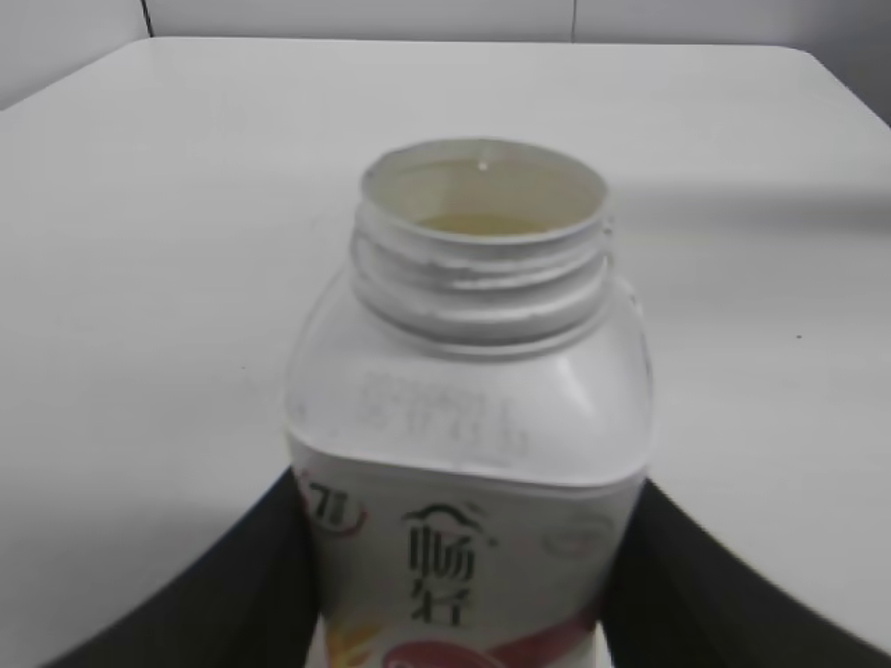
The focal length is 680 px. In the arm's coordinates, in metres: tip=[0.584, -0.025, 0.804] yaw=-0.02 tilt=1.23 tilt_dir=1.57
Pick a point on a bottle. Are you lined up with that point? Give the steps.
Bottle: pixel (412, 446)
Spot straight below the gripper: (469, 666)
Offset right in the picture ≈ -0.005 m
Offset up in the picture ≈ -0.012 m (measured parallel to the ground, though from here the point appears above the landing spot)
Picture right, in the arm's axes = (cos(yaw), sin(yaw)) = (cos(-0.02), sin(-0.02)) = (1.000, -0.020)
Picture up, in the arm's axes = (-sin(yaw), cos(yaw)) = (0.020, 1.000)
Move = offset right × picture right + offset up × picture up = -0.005 × (1.000, -0.020) + (-0.012) × (0.020, 1.000) = (-0.005, -0.012) m
New position = tip + move = (0.584, -0.025) + (-0.005, -0.012) = (0.579, -0.037) m
Length of the move = √((-0.005)² + (-0.012)²) = 0.013 m
Lined up (within 0.02 m)? 0.013 < 0.02, so yes
